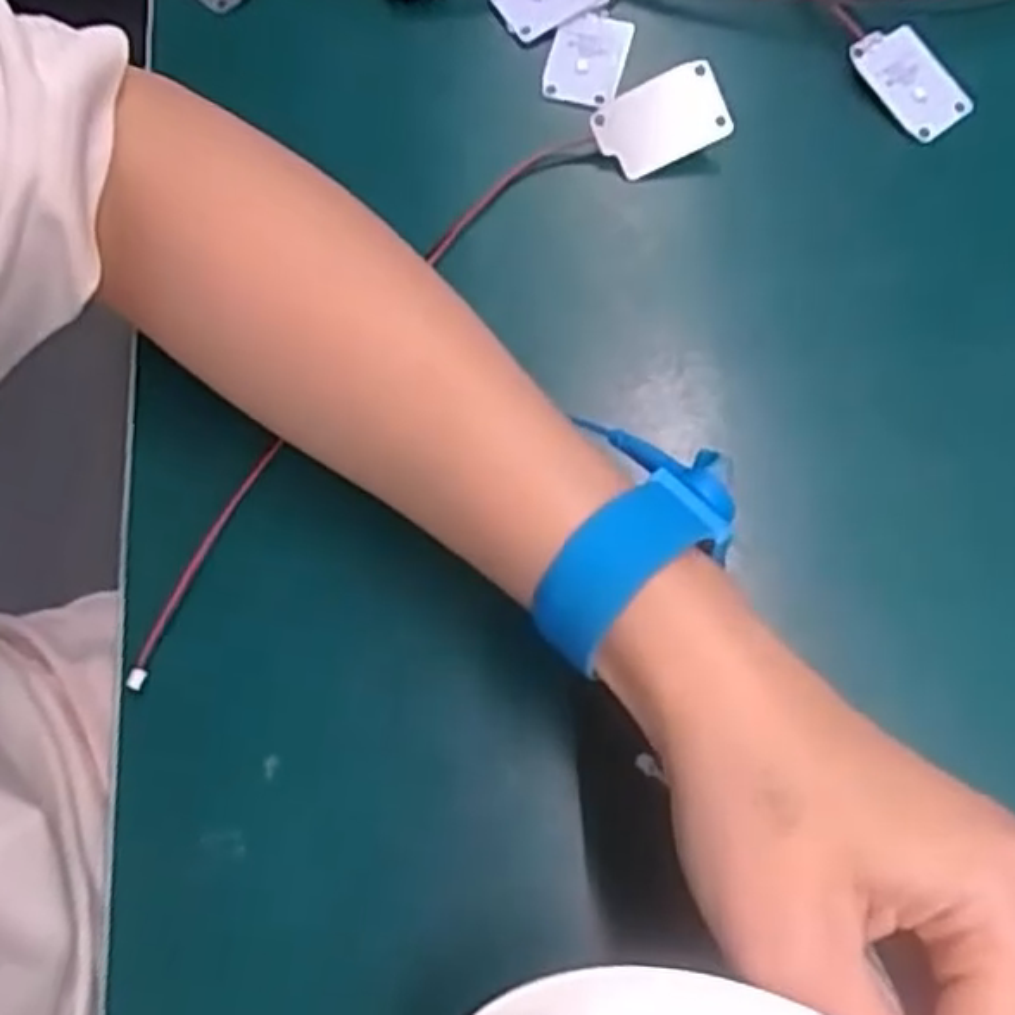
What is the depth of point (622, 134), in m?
0.303
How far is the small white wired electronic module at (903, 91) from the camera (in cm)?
34.6
